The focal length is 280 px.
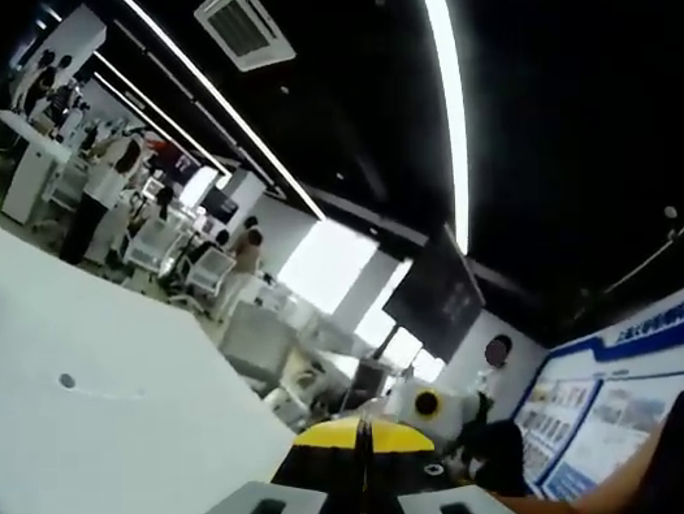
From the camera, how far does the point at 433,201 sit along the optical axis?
3228mm

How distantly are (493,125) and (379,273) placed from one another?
3816mm

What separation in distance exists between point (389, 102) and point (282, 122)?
1829 millimetres

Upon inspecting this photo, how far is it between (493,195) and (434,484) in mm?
2786

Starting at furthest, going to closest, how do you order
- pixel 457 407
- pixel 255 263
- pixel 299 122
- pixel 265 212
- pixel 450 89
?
pixel 265 212 > pixel 255 263 > pixel 299 122 > pixel 450 89 > pixel 457 407

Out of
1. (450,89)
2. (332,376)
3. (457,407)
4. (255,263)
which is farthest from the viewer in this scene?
(255,263)

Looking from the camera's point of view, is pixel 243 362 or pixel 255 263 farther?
pixel 255 263

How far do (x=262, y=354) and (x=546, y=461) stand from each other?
2.51 metres

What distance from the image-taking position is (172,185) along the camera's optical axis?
2.77 meters

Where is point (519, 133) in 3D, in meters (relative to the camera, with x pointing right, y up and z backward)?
(1.246, 0.951, -1.555)

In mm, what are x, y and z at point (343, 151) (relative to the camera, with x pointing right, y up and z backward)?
(5, 1368, -3396)

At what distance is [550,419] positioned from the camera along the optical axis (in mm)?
1879

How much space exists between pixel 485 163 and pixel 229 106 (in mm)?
3418

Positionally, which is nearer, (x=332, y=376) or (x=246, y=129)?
(x=332, y=376)

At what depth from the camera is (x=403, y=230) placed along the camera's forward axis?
433.9 centimetres

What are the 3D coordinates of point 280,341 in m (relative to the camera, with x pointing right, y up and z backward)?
(-0.381, -0.503, -1.590)

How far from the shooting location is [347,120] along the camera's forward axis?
2.76 m

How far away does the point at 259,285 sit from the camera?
431.4cm

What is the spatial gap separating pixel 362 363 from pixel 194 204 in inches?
258.85

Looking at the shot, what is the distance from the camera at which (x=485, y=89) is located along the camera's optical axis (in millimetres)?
1435

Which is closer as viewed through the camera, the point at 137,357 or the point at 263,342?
the point at 137,357

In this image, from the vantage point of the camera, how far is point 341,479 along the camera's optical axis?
0.06 m

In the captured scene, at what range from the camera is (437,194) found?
3070 mm
